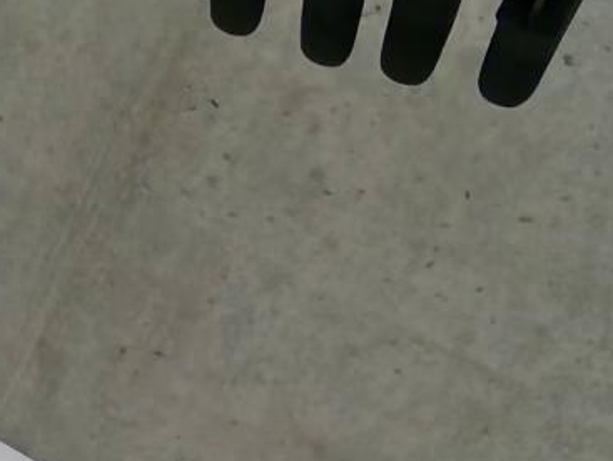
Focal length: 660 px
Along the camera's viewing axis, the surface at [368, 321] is 65.6 centimeters out.
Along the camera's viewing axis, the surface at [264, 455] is 65.3 centimeters out.
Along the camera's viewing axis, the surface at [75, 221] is 68.0 centimeters out.
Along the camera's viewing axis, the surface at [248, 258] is 66.7 centimeters out.
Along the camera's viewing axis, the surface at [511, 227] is 65.5 centimeters out.
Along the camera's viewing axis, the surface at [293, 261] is 66.4 centimeters out.
